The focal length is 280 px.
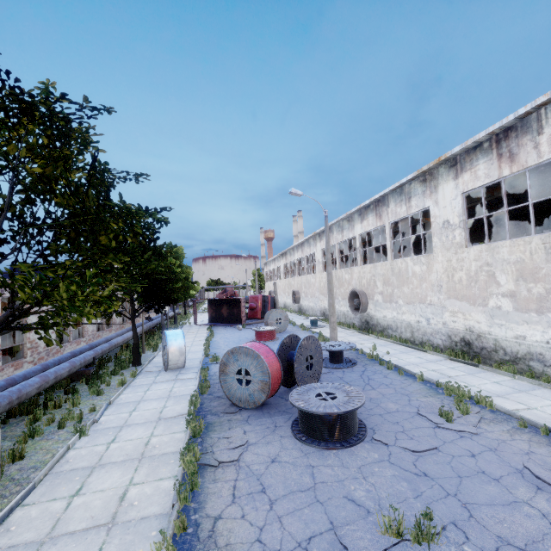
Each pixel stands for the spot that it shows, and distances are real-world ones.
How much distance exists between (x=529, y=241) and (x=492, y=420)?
7.07 metres

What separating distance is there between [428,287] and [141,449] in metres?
15.3

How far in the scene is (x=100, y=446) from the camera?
7402 mm

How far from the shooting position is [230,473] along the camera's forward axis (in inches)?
236

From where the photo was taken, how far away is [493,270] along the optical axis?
1189 centimetres

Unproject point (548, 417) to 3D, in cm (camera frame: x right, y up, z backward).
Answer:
(757, -392, -762)

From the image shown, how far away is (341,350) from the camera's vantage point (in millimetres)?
13023

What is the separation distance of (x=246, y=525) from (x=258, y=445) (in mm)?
2366

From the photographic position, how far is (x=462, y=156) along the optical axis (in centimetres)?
1309

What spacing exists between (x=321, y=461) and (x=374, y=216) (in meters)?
17.7

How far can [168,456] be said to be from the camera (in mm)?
6762

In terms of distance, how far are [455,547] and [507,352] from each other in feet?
33.5

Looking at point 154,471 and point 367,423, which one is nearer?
point 154,471

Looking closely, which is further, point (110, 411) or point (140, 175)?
point (110, 411)

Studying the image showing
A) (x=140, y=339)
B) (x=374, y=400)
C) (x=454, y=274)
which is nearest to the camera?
(x=374, y=400)

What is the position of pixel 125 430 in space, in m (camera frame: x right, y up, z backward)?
(-4.46, -4.61, -8.18)

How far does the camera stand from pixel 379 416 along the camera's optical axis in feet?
26.9

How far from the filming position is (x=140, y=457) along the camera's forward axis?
6.79 m

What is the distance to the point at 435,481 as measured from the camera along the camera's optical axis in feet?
17.8

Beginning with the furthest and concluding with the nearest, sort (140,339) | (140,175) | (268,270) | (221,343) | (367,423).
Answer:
(268,270), (140,339), (221,343), (367,423), (140,175)

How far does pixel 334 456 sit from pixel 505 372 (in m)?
8.97

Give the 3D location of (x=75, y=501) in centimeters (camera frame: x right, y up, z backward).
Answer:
(-395, -446, -543)

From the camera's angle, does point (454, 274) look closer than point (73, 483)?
No
